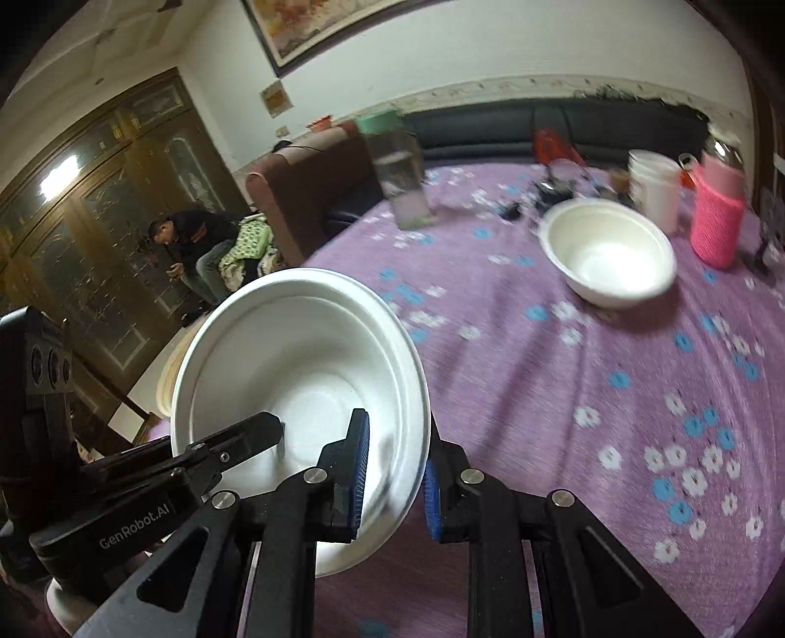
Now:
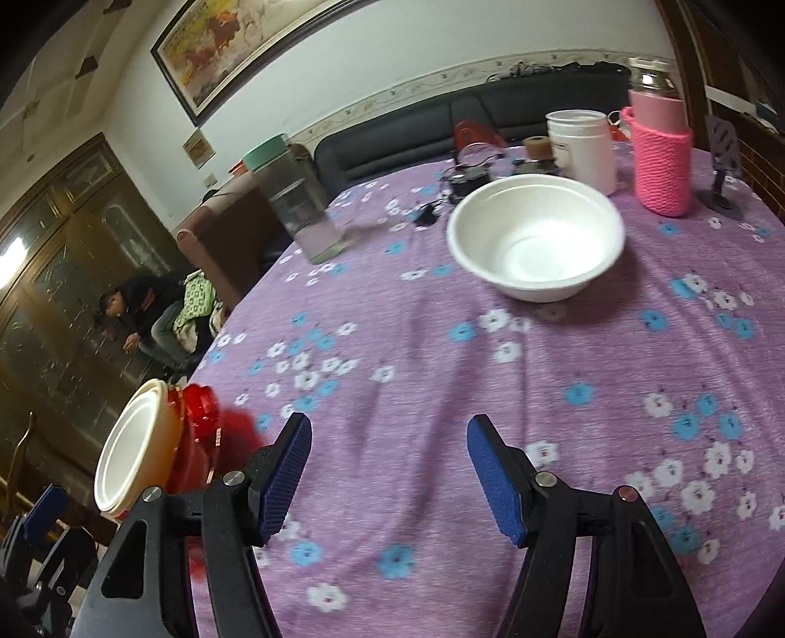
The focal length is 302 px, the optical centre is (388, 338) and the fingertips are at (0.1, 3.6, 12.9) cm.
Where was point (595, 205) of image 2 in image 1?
[657, 242]
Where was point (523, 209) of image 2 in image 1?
[601, 230]
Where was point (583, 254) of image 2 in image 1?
[640, 277]
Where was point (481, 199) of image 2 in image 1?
[571, 213]
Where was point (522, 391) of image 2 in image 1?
[578, 368]
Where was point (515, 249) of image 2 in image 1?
[588, 259]
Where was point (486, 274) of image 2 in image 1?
[571, 273]
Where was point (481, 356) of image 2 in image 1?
[550, 335]
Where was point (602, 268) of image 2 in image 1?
[653, 293]
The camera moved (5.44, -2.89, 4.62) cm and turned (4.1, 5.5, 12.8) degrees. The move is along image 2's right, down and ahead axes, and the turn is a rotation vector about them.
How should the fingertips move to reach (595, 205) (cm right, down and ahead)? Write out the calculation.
In image 1: (657, 242)
Lens distortion: too large to triangulate
Depth by eye ≈ 19.1 cm
Right of the camera ≈ 17.5 cm
Down from the camera ≈ -11.2 cm
Offset = (right, down, depth) - fingertips = (17.5, -11.2, 19.1) - (0.1, 3.6, 12.9) = (17.4, -14.8, 6.2) cm
If I closed now, would that point be between the fingertips? no
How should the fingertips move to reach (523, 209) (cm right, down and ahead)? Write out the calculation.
In image 1: (601, 230)
Lens distortion: too large to triangulate
Depth by eye ≈ 25.5 cm
Right of the camera ≈ 13.3 cm
Down from the camera ≈ -12.6 cm
Offset = (right, down, depth) - fingertips = (13.3, -12.6, 25.5) - (0.1, 3.6, 12.9) = (13.2, -16.2, 12.6) cm
If I closed now, would that point be between the fingertips? no
